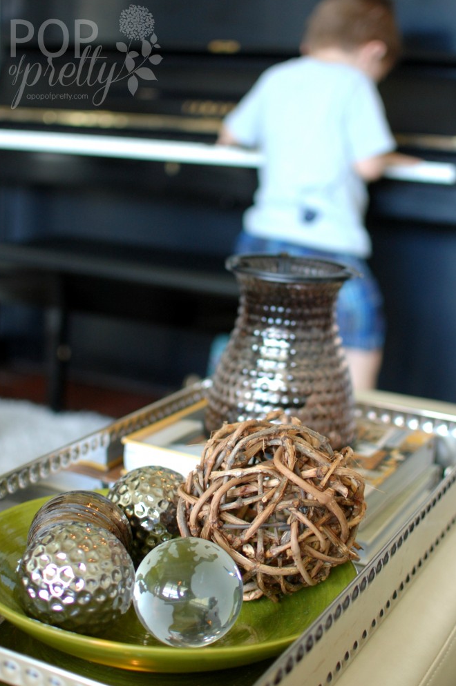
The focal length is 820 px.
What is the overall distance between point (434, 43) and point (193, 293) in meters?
0.92

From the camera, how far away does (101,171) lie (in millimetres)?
2362

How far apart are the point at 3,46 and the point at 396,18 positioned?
1.26 meters

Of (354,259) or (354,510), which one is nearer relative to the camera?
(354,510)

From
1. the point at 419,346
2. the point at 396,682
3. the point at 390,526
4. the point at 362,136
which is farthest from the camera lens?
the point at 419,346

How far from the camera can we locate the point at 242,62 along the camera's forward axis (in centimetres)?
238

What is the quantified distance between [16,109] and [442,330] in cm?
143

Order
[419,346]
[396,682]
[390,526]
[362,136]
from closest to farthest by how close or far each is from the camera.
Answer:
1. [396,682]
2. [390,526]
3. [362,136]
4. [419,346]

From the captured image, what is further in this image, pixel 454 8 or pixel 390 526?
pixel 454 8

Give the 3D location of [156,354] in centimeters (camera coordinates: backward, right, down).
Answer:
(-272, -24, 4)

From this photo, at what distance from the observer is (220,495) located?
57 centimetres

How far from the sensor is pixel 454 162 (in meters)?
2.05

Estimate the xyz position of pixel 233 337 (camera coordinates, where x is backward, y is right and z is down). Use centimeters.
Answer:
(-88, 1, -1)

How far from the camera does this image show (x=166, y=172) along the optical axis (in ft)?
7.47

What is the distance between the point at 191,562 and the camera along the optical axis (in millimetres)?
510

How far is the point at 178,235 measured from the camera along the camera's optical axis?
102 inches

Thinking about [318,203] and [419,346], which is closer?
[318,203]

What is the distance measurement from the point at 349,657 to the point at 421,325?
1.84 m

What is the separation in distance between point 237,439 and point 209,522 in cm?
6

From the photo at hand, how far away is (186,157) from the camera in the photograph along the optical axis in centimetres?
223

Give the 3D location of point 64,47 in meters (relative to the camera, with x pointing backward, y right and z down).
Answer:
(-2.56, -0.51, -0.92)

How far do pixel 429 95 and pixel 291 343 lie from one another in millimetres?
1548

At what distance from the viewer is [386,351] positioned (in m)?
2.37
